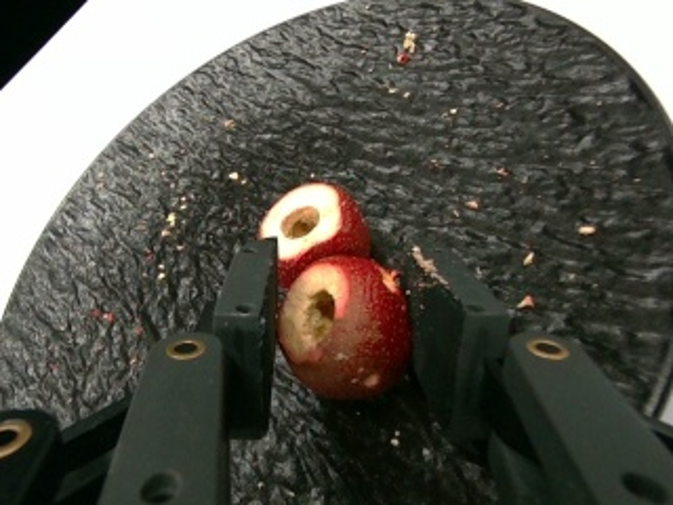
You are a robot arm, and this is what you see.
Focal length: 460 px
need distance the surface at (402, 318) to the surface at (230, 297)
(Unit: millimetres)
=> It comes to 34 mm.
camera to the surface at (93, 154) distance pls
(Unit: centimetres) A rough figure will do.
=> The depth is 26 cm.
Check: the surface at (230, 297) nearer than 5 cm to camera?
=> no
